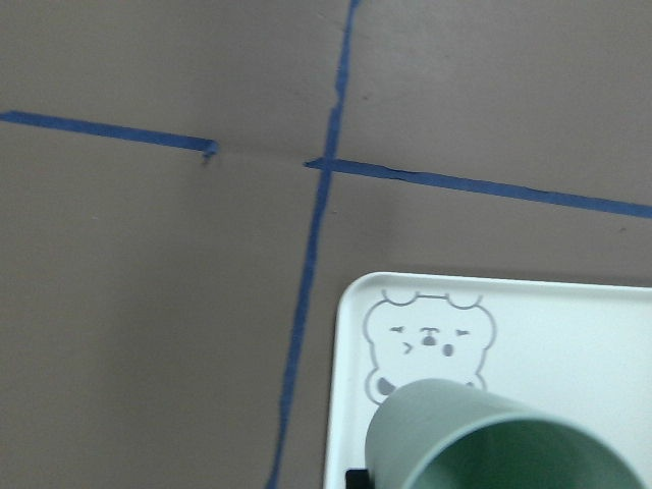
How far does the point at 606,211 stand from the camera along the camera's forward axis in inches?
14.88

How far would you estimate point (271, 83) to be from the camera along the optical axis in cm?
37.6

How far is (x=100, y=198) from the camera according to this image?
370 mm

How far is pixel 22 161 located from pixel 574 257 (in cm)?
44.3

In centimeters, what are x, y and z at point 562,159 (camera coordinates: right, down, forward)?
(19.0, -6.7, 37.9)

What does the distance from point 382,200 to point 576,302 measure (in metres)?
0.17

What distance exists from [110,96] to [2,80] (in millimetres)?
87

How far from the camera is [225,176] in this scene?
37.2 centimetres

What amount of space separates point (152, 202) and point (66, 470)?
8.53 inches

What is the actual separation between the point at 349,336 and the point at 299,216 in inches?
4.02

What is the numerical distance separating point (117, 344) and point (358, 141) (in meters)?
0.25

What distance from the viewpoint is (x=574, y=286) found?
0.37 meters

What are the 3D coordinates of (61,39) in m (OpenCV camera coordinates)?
(-0.212, -0.163, 0.374)

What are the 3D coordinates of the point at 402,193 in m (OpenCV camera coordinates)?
(0.060, -0.040, 0.375)

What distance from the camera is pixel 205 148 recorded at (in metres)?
0.37

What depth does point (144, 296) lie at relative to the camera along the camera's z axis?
1.206 ft

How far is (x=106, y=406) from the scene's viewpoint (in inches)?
14.32

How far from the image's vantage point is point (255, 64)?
376 millimetres
